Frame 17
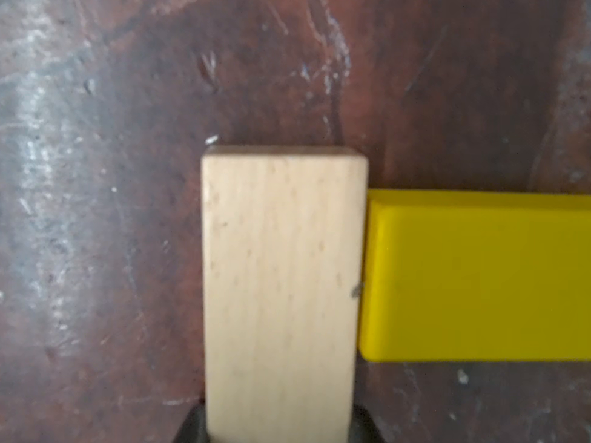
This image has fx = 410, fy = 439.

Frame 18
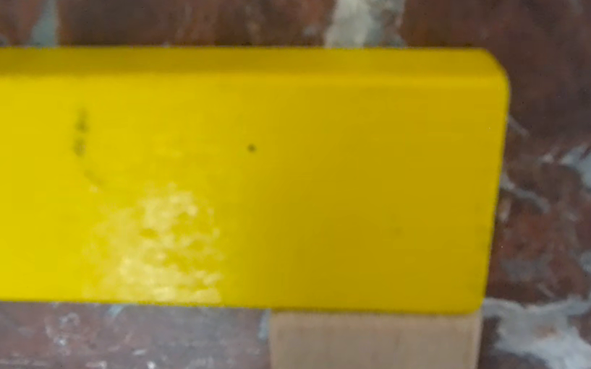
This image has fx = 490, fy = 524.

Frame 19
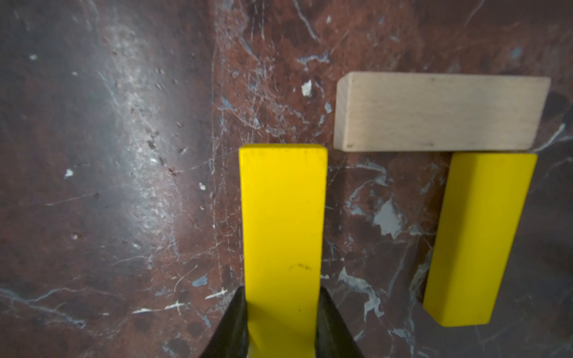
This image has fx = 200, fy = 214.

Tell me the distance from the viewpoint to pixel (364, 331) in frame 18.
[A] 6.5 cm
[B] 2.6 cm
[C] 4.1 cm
A
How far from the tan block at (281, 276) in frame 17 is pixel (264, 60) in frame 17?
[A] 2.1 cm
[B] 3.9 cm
B
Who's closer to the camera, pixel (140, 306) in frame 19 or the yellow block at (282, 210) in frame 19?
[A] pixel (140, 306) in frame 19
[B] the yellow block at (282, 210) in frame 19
B
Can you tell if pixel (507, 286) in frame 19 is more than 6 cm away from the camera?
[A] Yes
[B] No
A
